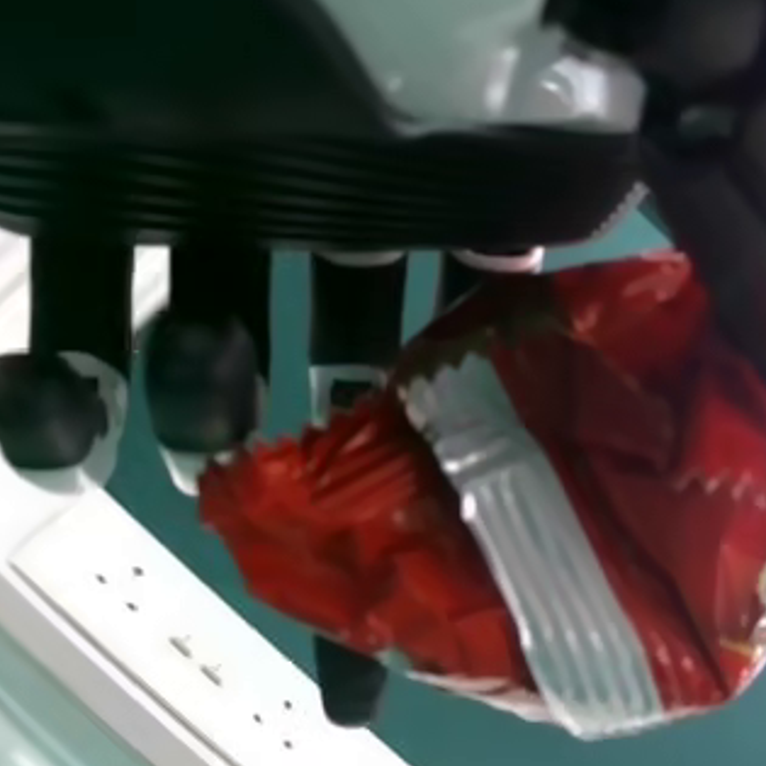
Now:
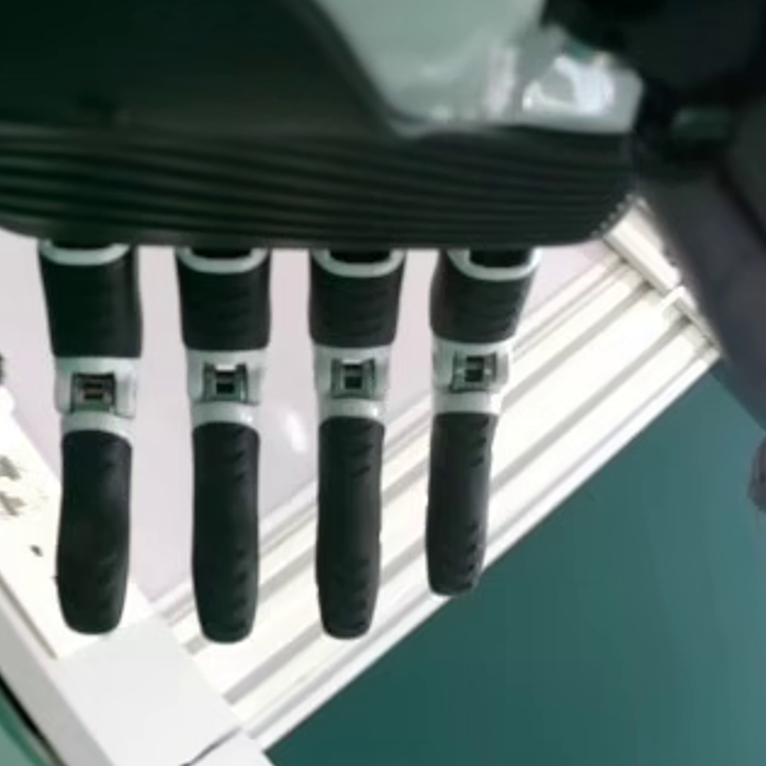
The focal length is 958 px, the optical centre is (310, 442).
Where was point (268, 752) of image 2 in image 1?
hidden
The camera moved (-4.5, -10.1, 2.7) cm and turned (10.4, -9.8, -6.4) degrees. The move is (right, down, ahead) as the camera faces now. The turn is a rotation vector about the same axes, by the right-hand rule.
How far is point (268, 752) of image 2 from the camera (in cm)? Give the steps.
Match in image 1: hidden, so can't triangulate
Depth by eye ≈ 61.1 cm
